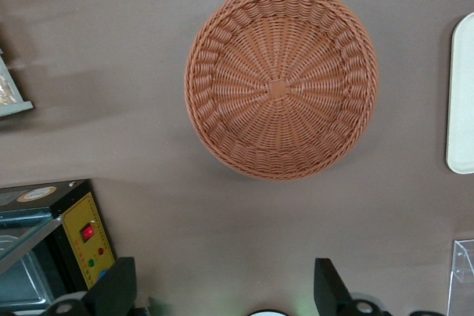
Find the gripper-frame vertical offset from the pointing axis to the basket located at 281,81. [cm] up: 13.1 cm
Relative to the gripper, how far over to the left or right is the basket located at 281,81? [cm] right: 6.5 cm
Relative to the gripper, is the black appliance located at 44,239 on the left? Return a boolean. true
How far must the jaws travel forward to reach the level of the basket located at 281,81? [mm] 359 mm
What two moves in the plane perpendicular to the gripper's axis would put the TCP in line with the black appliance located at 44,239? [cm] left: 31.1 cm, down: 11.7 cm
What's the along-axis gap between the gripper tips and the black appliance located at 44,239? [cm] 30.1 cm
